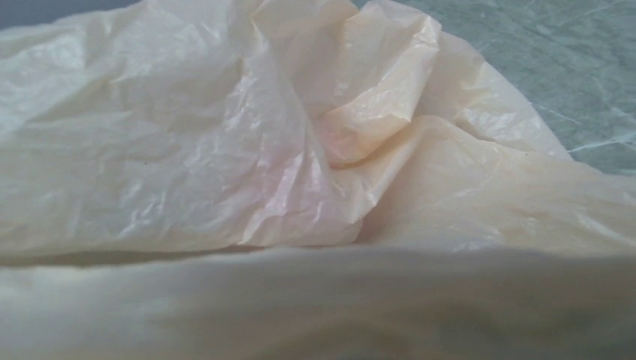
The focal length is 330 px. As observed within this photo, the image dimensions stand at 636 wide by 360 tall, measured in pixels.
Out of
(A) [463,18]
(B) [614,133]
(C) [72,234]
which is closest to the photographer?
(C) [72,234]

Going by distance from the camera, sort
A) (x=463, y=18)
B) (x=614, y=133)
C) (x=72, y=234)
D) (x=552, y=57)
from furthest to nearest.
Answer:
(x=463, y=18)
(x=552, y=57)
(x=614, y=133)
(x=72, y=234)

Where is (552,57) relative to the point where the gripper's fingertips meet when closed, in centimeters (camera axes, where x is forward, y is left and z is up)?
(3.5, -13.7, 8.8)

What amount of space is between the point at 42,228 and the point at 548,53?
239 mm

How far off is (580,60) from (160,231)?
226mm

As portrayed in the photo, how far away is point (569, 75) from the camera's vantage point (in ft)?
0.58

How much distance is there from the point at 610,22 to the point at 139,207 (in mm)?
261

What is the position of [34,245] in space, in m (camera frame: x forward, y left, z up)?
(0.070, 0.063, -0.015)

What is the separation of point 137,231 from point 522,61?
21.0 centimetres

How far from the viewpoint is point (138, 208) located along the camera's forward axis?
7.4 centimetres

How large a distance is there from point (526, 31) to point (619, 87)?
0.06 metres

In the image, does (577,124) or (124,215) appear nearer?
(124,215)

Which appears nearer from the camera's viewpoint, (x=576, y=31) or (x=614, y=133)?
(x=614, y=133)

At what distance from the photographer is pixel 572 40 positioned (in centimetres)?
18.8

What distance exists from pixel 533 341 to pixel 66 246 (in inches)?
3.44

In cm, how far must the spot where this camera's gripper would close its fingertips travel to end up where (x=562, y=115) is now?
14.1

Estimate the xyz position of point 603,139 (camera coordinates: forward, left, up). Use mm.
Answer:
(159, -138, 19)

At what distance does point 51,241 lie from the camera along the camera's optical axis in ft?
0.23

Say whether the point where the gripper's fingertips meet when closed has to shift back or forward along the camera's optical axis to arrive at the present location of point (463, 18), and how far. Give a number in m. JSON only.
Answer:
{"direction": "forward", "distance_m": 0.059}

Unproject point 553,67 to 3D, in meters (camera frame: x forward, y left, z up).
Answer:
(0.181, -0.129, 0.062)

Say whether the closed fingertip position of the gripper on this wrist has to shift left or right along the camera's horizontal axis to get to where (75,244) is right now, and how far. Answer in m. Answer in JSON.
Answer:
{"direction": "left", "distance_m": 0.049}

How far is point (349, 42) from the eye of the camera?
11.7 cm

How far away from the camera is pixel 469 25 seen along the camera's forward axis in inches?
8.05

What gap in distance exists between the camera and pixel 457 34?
0.20 m

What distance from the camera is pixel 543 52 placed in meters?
0.19

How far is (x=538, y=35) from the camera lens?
0.633 feet

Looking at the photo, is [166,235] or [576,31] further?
[576,31]
